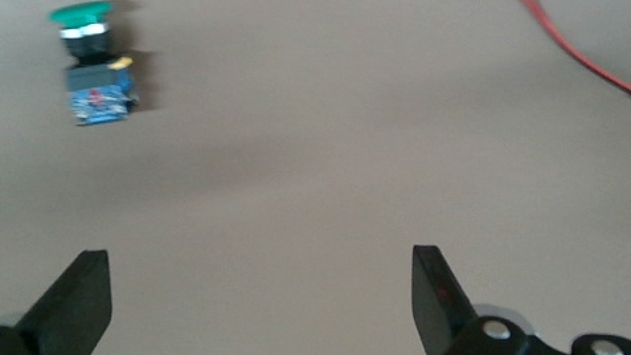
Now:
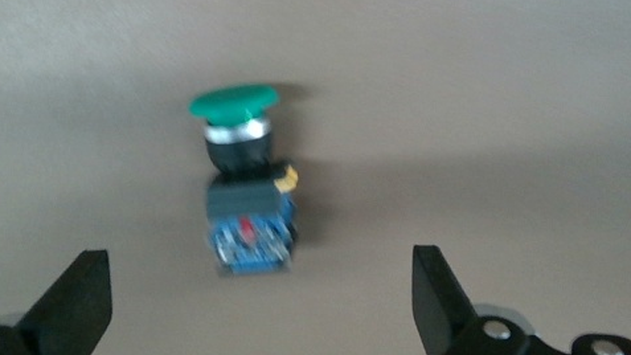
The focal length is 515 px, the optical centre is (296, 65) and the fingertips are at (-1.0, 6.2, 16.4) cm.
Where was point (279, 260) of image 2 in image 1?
[119, 114]
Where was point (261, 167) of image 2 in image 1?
[102, 54]
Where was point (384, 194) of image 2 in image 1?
[192, 71]
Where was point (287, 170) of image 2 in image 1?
[122, 56]
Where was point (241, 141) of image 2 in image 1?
[86, 35]
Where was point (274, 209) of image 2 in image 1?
[114, 82]
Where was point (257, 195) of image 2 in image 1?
[99, 71]
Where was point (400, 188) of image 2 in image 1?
[203, 68]
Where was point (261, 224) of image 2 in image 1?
[105, 92]
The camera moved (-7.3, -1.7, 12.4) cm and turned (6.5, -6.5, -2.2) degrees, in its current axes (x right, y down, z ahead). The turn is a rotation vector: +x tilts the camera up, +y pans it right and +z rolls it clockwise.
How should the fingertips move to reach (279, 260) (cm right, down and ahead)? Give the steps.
In image 1: (119, 114)
Lens distortion: small
With the camera's turn undone = (119, 114) rotated by (-6.5, 6.5, 2.2) degrees = (177, 166)
Parallax in x = 177 - 279 = -102 px
Pixels from centre = 177 - 296 = -119 px
Depth = (focal length * move right - pixels from centre * move ahead) / parallax = (515 * (-7.3) - (-119) * 12.4) / (-102) = (-3759.5 - (-1475.6)) / (-102) = -2283.9 / (-102) = 22.4 cm
Right of the camera = (x - centre x) * depth / focal length = (279 - 296) * 22.4 / 515 = -0.7 cm
Down from the camera = (y - centre y) * depth / focal length = (260 - 65) * 22.4 / 515 = 8.5 cm
Offset = (right, down, depth) - fingertips = (-0.7, 8.5, 22.4) - (-1.0, 6.2, 16.4) = (0.3, 2.3, 6.0) cm
Would the fingertips close on that exact spot? no
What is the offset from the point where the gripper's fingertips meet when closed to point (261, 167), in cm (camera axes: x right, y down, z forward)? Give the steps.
In image 1: (102, 54)
Lens distortion: small
With the camera's turn undone = (102, 54) rotated by (-6.5, 6.5, 2.2) degrees = (165, 106)
Parallax in x = 165 - 261 = -96 px
Pixels from centre = 165 - 296 = -131 px
Depth = (focal length * move right - pixels from centre * move ahead) / parallax = (515 * (-7.3) - (-131) * 12.4) / (-96) = (-3759.5 - (-1624.4)) / (-96) = -2135.1 / (-96) = 22.2 cm
Right of the camera = (x - centre x) * depth / focal length = (261 - 296) * 22.2 / 515 = -1.5 cm
Down from the camera = (y - centre y) * depth / focal length = (167 - 65) * 22.2 / 515 = 4.4 cm
Offset = (right, down, depth) - fingertips = (-1.5, 4.4, 22.2) - (-1.0, 6.2, 16.4) = (-0.5, -1.8, 5.8) cm
Would the fingertips close on that exact spot? no
